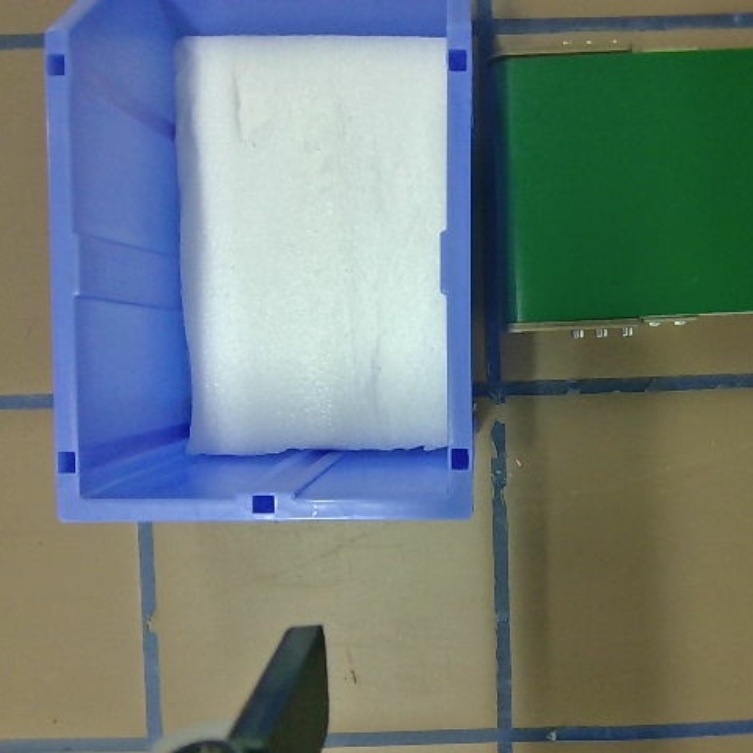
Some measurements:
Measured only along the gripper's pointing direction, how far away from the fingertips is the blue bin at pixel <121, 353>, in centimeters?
About 23.6 cm.
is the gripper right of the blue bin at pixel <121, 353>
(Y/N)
Y.
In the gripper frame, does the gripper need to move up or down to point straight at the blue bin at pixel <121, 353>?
Up.
